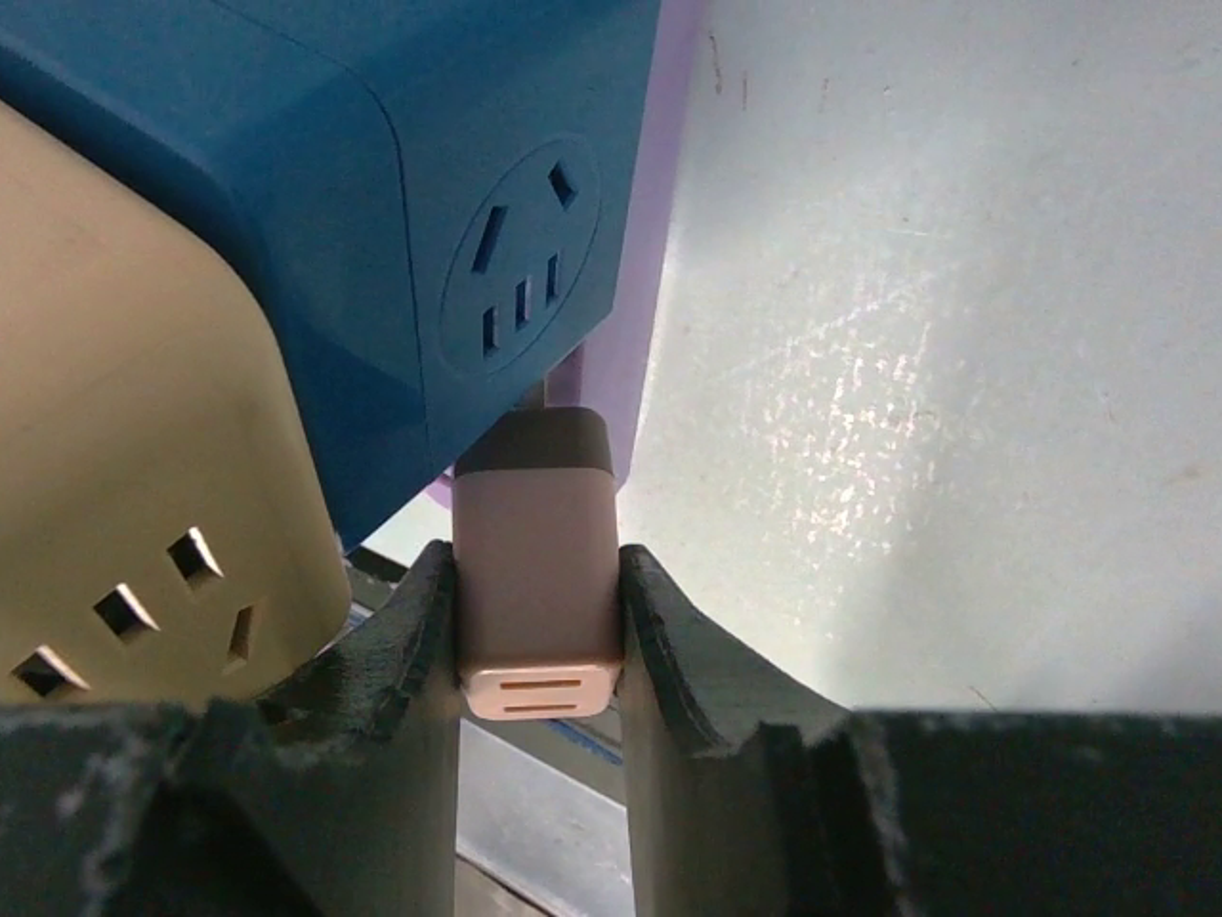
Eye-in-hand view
The maximum extent of the plug @ 531,507 is roughly 0.05 m.
The beige cube adapter @ 31,530 and the plug @ 531,507 differ in depth, and the closer of them is the beige cube adapter.
The blue adapter @ 380,142 lies at a distance from the plug @ 531,507 of about 0.06 m.
